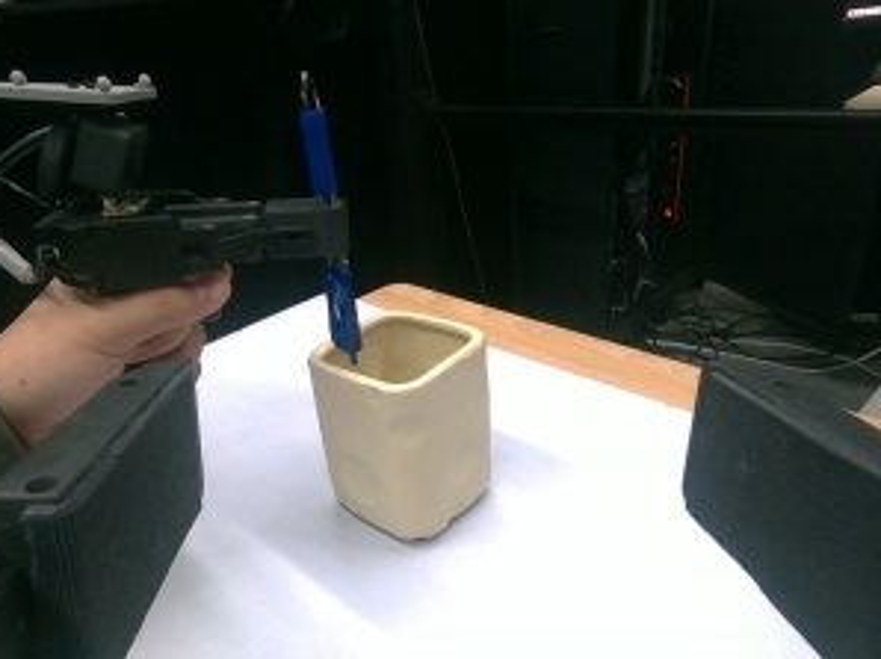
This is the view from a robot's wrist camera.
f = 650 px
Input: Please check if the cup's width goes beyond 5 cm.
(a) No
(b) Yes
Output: b
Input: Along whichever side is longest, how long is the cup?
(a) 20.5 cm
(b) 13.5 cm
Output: b
